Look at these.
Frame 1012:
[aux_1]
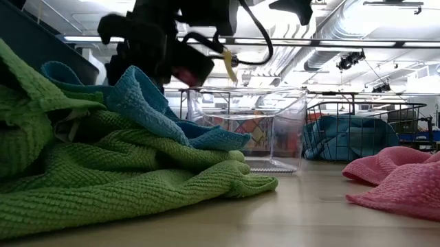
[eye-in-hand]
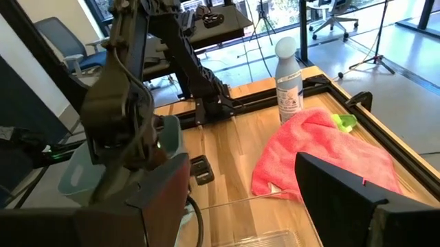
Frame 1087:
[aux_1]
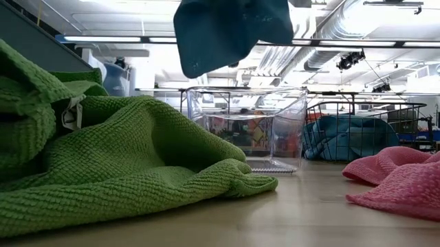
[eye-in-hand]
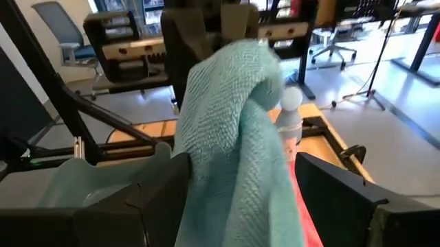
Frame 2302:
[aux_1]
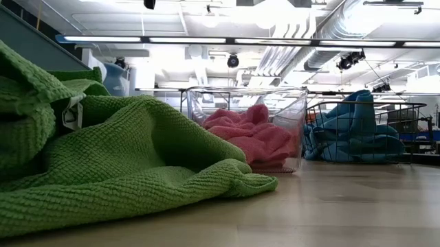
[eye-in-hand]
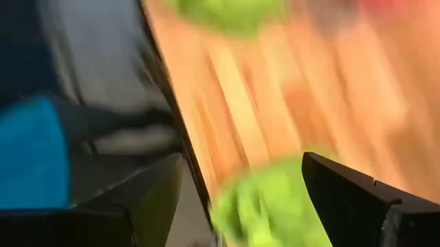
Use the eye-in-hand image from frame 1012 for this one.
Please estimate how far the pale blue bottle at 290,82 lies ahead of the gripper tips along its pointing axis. about 39.2 cm
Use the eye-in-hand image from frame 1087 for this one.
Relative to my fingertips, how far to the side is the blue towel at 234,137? left 0.6 cm
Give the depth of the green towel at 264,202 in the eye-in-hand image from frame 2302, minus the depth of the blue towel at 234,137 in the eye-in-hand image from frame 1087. 22.3 cm
